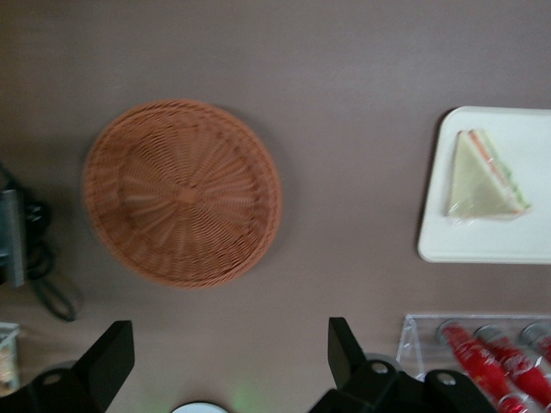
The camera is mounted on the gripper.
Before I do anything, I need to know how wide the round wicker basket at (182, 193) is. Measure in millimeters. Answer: approx. 297 millimeters
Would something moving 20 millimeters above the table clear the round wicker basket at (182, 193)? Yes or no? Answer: no
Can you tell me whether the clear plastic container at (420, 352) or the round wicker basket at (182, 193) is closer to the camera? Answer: the round wicker basket
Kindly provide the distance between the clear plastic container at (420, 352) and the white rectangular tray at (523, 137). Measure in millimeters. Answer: approx. 436 millimeters
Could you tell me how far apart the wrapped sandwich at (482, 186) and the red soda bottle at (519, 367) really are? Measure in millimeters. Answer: approx. 301 millimeters
